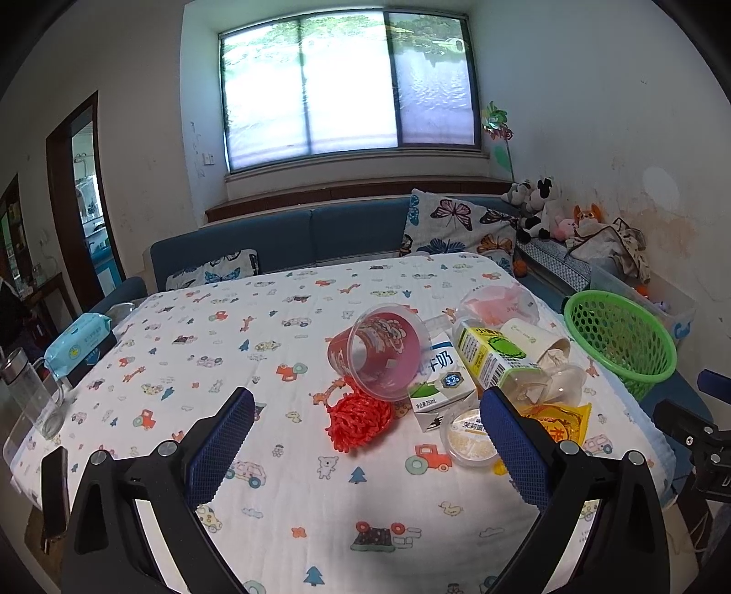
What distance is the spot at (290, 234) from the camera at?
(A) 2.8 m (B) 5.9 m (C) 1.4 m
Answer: (C) 1.4 m
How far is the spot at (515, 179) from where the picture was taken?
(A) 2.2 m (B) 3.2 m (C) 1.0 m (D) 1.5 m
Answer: (D) 1.5 m
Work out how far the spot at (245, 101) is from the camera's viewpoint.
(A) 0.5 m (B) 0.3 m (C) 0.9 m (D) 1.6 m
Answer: (D) 1.6 m
